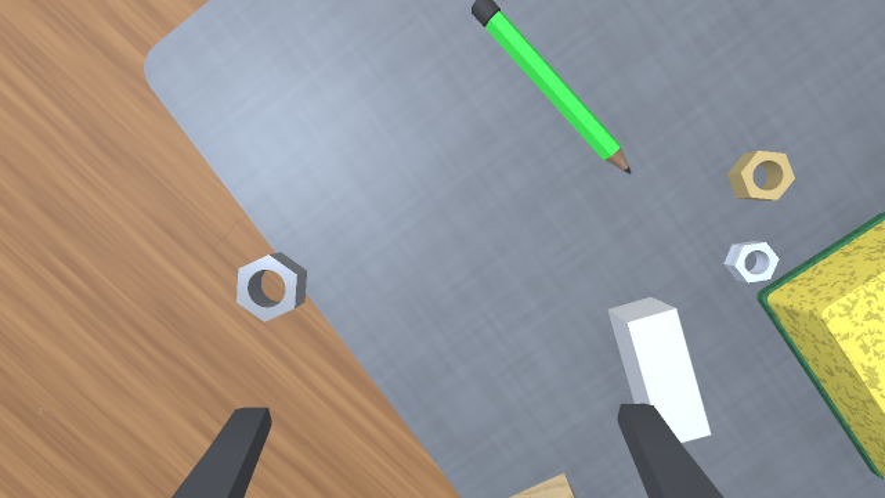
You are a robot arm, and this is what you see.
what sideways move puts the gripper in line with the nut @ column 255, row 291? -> 84 mm left.
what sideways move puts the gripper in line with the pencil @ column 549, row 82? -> 45 mm right.
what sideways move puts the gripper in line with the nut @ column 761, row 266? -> 138 mm right.
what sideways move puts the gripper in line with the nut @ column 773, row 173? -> 141 mm right.
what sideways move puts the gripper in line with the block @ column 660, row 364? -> 87 mm right.
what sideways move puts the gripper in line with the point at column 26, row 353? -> 199 mm left.
